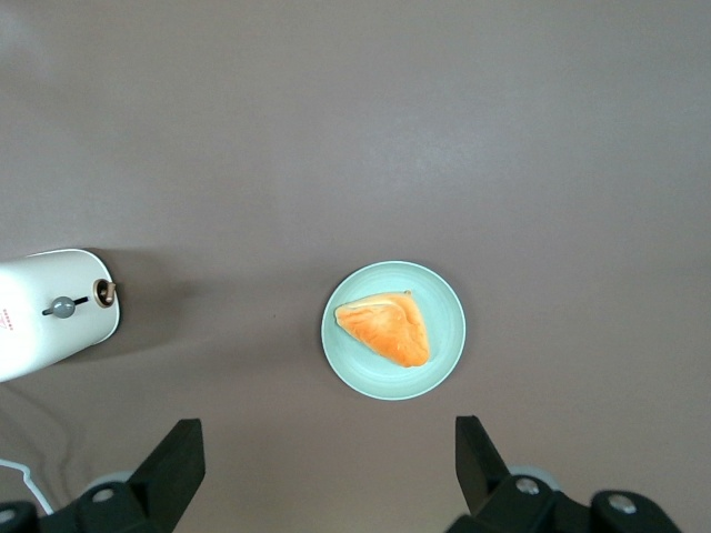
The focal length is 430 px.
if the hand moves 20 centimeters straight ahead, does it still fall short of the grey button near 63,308 yes
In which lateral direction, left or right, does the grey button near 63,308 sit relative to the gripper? left
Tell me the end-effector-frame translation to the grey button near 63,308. left 31.5 centimeters, down 3.0 centimeters and forward 30.5 centimeters
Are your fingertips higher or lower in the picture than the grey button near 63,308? lower
